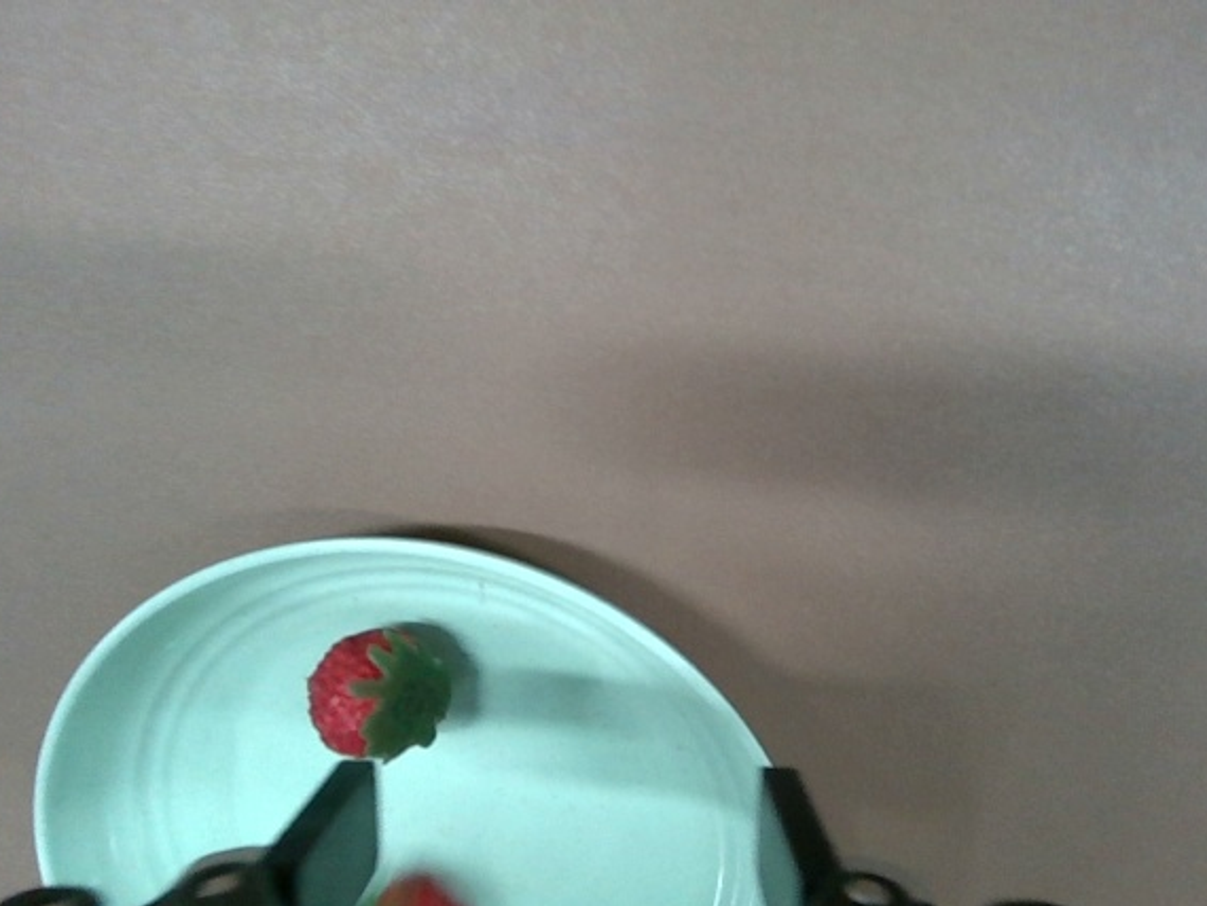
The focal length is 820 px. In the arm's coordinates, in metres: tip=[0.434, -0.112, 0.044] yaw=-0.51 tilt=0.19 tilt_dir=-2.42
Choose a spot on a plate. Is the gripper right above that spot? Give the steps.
Plate: pixel (581, 799)
Spot straight below the gripper: (589, 714)
Offset right in the picture ~ -0.004 m
Offset up in the picture ~ -0.026 m
Picture right, in the arm's axes = (cos(yaw), sin(yaw)) = (cos(-0.51), sin(-0.51)) = (0.873, -0.488)
Picture up, in the arm's axes = (-sin(yaw), cos(yaw)) = (0.488, 0.873)
Move = offset right * picture right + offset up * picture up = -0.004 * (0.873, -0.488) + (-0.026) * (0.488, 0.873) = (-0.016, -0.021) m
Target = tip + move = (0.434, -0.112) + (-0.016, -0.021) = (0.418, -0.133) m
Length of the move = sqrt((-0.016)**2 + (-0.021)**2) = 0.026 m
Lined up (within 0.02 m)? 0.026 >= 0.02, so no
